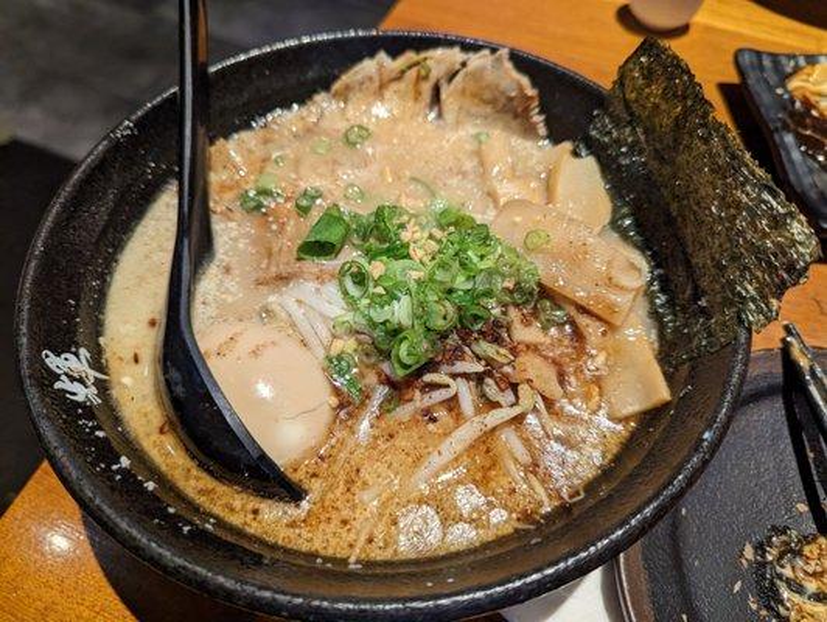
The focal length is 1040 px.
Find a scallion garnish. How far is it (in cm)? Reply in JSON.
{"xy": [425, 279], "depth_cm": 30.6}
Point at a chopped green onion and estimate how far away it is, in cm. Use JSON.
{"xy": [325, 237], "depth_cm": 32.1}
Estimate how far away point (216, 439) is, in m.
0.273
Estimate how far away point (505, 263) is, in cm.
30.8
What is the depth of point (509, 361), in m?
0.299
